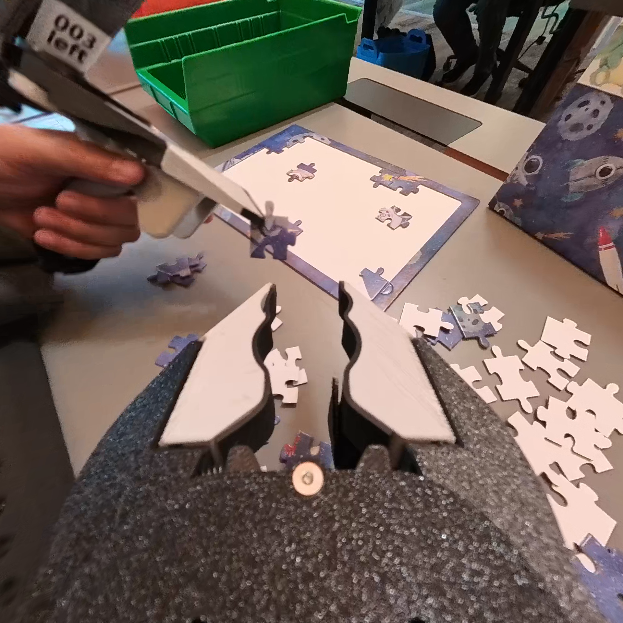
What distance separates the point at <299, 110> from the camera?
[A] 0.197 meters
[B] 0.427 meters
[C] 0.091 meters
[B] 0.427 meters
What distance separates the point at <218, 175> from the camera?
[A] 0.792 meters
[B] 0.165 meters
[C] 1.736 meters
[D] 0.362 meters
[B] 0.165 meters
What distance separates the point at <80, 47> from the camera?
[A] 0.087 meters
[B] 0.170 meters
[B] 0.170 meters
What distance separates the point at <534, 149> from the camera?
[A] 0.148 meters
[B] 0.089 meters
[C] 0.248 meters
[C] 0.248 meters
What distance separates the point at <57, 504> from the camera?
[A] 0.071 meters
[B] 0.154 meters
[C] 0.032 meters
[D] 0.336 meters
[B] 0.154 meters
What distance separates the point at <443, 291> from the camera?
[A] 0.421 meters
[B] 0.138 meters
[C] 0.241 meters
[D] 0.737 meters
[C] 0.241 meters
